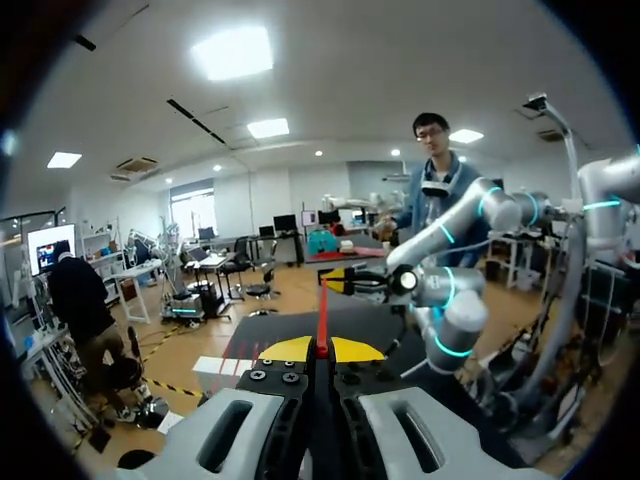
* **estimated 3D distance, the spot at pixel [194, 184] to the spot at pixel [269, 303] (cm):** 437.8
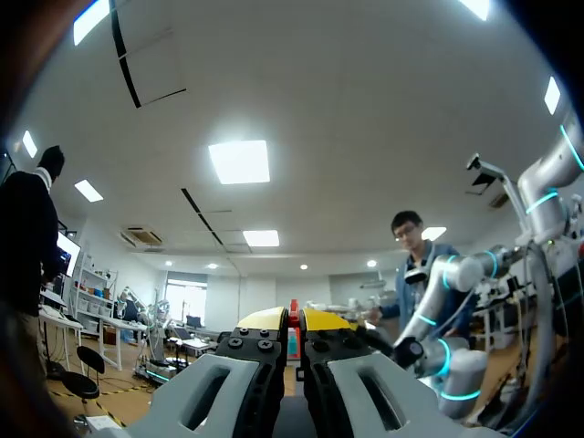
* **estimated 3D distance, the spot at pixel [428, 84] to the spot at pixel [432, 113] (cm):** 33.6
